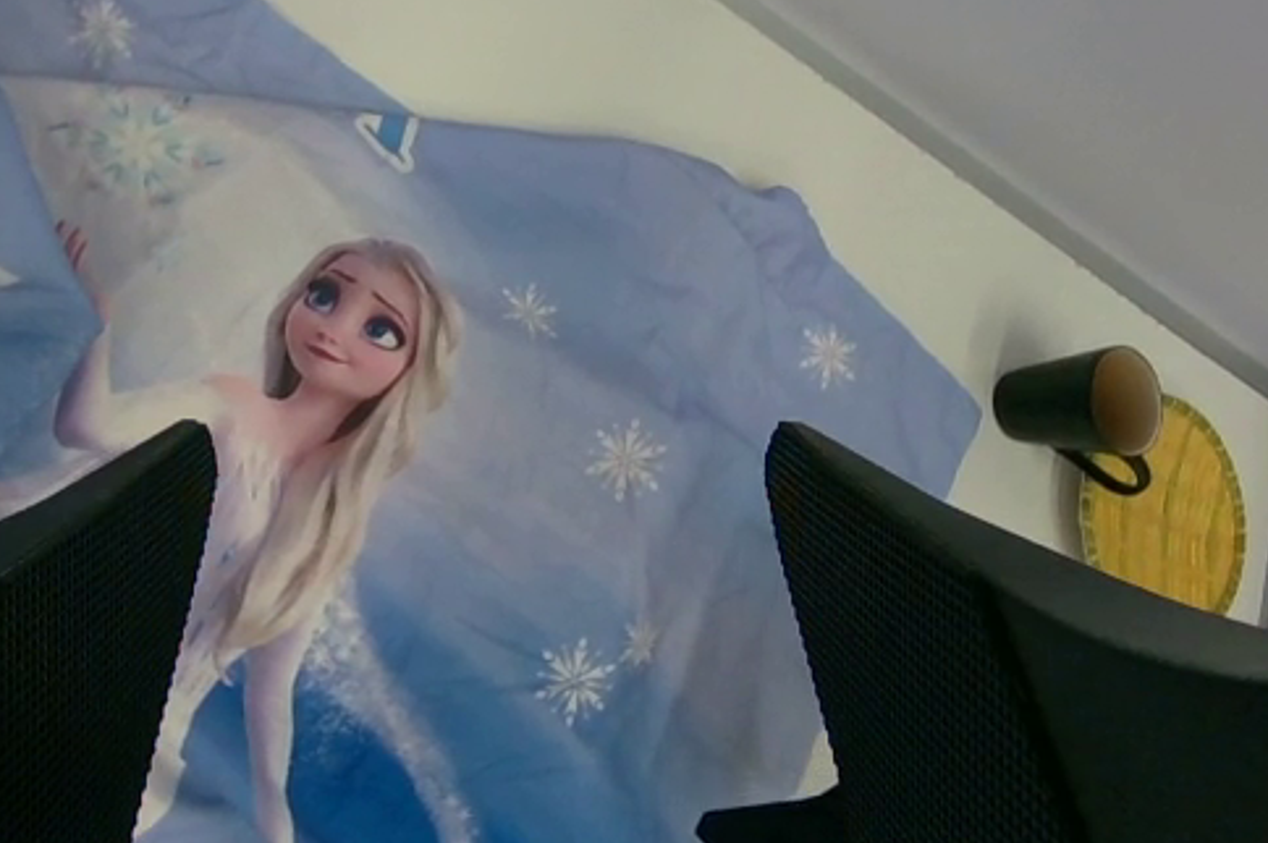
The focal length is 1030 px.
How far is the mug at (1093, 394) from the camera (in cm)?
65.5
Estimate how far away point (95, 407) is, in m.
0.447
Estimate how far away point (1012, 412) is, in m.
0.678
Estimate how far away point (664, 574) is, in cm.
54.8
